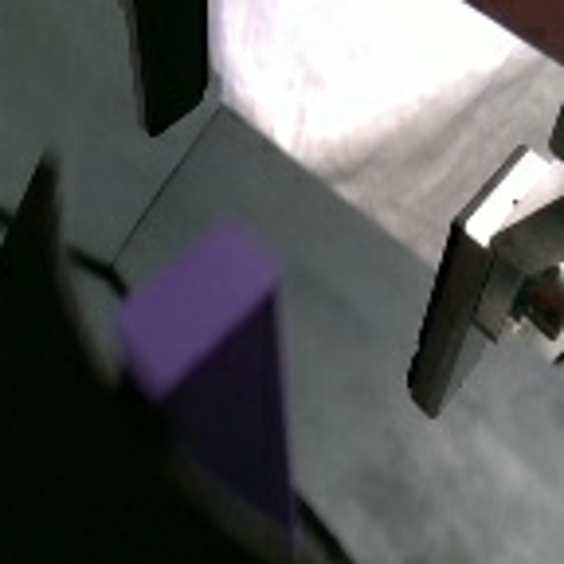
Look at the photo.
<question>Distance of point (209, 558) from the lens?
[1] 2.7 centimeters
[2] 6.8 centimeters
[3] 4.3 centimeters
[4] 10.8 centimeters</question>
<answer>[4] 10.8 centimeters</answer>
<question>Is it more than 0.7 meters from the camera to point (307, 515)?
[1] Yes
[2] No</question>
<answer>[2] No</answer>
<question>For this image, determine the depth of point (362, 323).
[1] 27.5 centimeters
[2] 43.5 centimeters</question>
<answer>[2] 43.5 centimeters</answer>
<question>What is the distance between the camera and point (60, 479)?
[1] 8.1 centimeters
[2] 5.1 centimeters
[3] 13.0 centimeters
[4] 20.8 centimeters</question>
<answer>[3] 13.0 centimeters</answer>
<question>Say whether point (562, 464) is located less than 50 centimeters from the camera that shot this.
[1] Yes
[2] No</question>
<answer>[1] Yes</answer>
